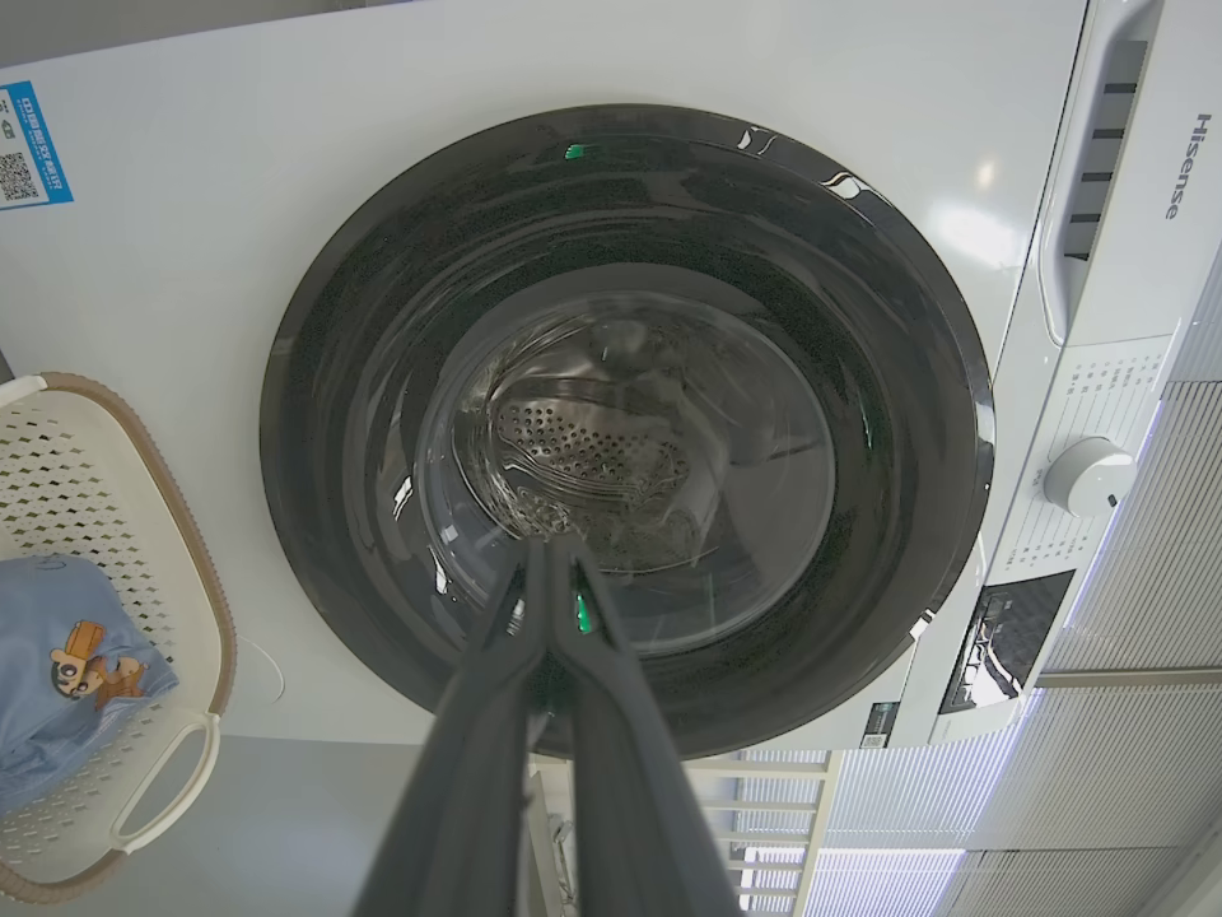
the white dial at [1087, 475]_width: 0.049m
closer one (the detergent drawer at [1102, 166], the white dial at [1087, 475]): The detergent drawer
